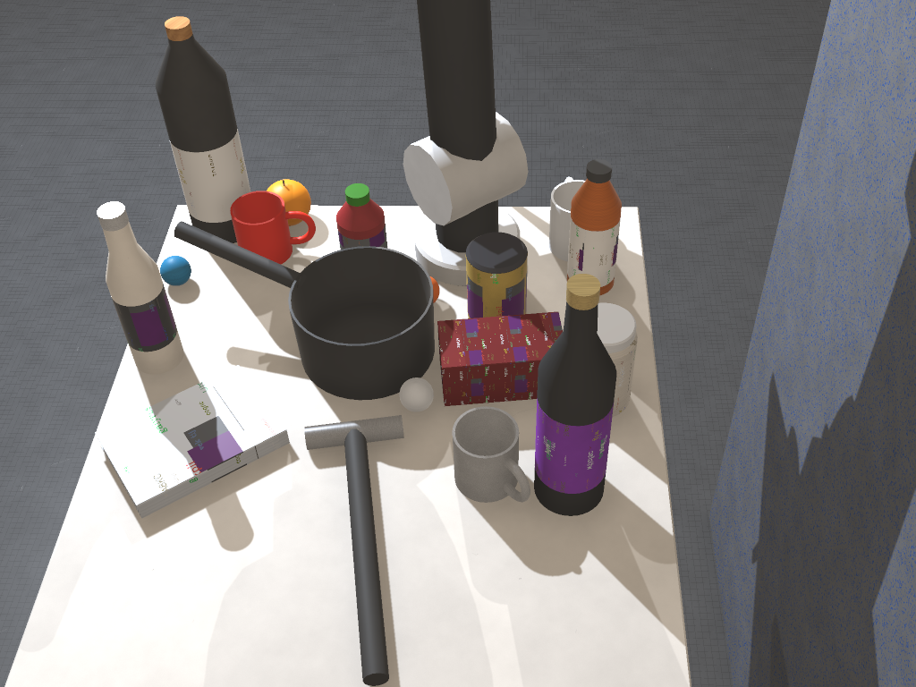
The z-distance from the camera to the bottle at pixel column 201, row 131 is 1.35 m.
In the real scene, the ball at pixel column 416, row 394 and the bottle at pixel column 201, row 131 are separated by 0.44 m, point to point.
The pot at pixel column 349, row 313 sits 1.37 m from the camera.
